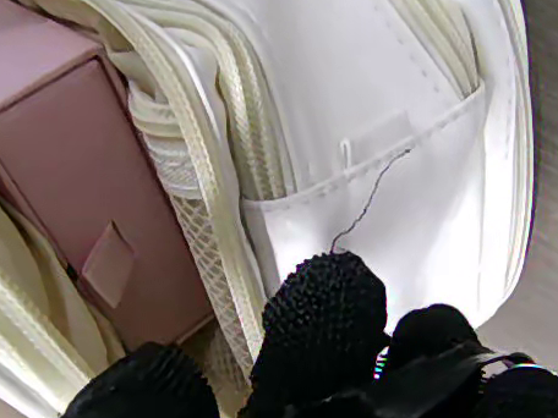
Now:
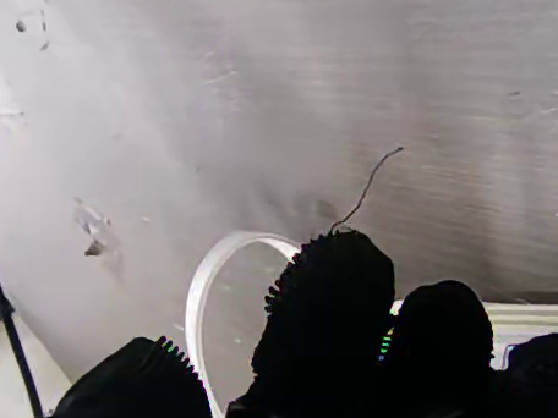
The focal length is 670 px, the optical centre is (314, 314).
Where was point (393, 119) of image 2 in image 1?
out of view
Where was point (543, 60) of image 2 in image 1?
out of view
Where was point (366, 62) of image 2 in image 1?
out of view
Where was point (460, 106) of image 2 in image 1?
out of view
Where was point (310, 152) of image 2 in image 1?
out of view
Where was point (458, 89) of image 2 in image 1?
out of view
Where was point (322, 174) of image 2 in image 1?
out of view
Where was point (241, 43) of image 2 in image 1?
out of view
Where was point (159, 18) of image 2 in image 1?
out of view
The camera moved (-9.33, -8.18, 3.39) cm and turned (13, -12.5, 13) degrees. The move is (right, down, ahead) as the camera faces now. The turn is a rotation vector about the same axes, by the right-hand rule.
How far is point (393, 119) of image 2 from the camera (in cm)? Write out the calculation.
Same point in image 1: out of view, so can't triangulate
Estimated depth ≈ 22.4 cm
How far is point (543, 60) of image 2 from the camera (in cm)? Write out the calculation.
Same point in image 1: out of view, so can't triangulate
Estimated depth ≈ 17.2 cm
